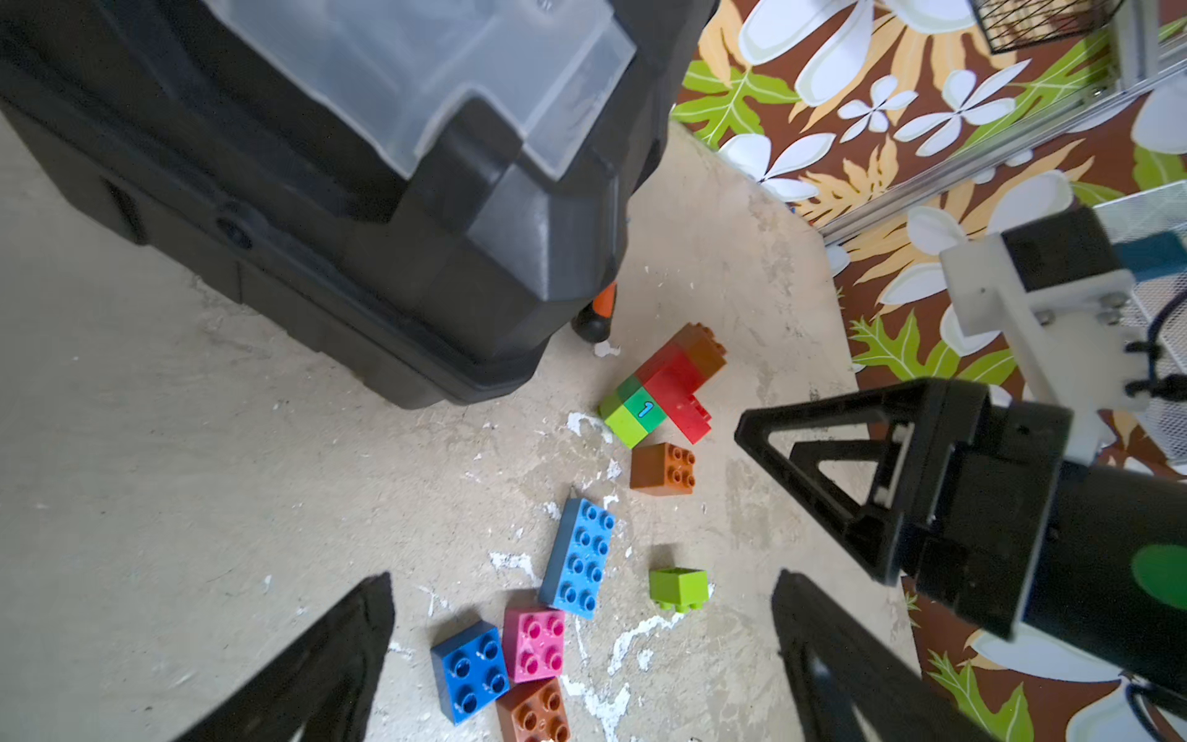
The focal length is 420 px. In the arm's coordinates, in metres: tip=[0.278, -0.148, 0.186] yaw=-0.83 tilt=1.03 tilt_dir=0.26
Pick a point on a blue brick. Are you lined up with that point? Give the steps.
Blue brick: at (575, 573)
Spot straight below the gripper: (391, 570)
Error right in the picture ≈ 0.104 m
Error up in the picture ≈ -0.003 m
Picture right, in the arm's axes = (cos(yaw), sin(yaw)) = (cos(-0.83), sin(-0.83)) = (0.675, -0.738)
Picture up, in the arm's axes = (-sin(yaw), cos(yaw)) = (0.738, 0.675)
Move = error right * picture right + error up * picture up = 0.104 * (0.675, -0.738) + (-0.003) * (0.738, 0.675) = (0.068, -0.079) m
Target = tip + move = (0.278, -0.148) + (0.068, -0.079) = (0.346, -0.227) m
Length of the move = sqrt(0.068^2 + (-0.079)^2) = 0.104 m
Lined up (within 0.02 m)? 0.104 >= 0.02, so no
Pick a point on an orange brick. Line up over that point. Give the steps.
Orange brick: at (661, 465)
Spot straight below the gripper: (391, 570)
Error right in the picture ≈ 0.174 m
Error up in the picture ≈ 0.066 m
Picture right, in the arm's axes = (cos(yaw), sin(yaw)) = (cos(-0.83), sin(-0.83)) = (0.675, -0.738)
Picture up, in the arm's axes = (-sin(yaw), cos(yaw)) = (0.738, 0.675)
Move = error right * picture right + error up * picture up = 0.174 * (0.675, -0.738) + 0.066 * (0.738, 0.675) = (0.166, -0.084) m
Target = tip + move = (0.278, -0.148) + (0.166, -0.084) = (0.444, -0.232) m
Length of the move = sqrt(0.166^2 + (-0.084)^2) = 0.186 m
Lined up before moving (within 0.02 m)? 0.186 >= 0.02, so no
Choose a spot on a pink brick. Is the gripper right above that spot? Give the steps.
Pink brick: at (533, 629)
Spot straight below the gripper: (391, 570)
Error right in the picture ≈ 0.077 m
Error up in the picture ≈ -0.030 m
Picture right, in the arm's axes = (cos(yaw), sin(yaw)) = (cos(-0.83), sin(-0.83)) = (0.675, -0.738)
Picture up, in the arm's axes = (-sin(yaw), cos(yaw)) = (0.738, 0.675)
Move = error right * picture right + error up * picture up = 0.077 * (0.675, -0.738) + (-0.030) * (0.738, 0.675) = (0.030, -0.077) m
Target = tip + move = (0.278, -0.148) + (0.030, -0.077) = (0.308, -0.225) m
Length of the move = sqrt(0.030^2 + (-0.077)^2) = 0.083 m
Lined up (within 0.02 m)? 0.083 >= 0.02, so no
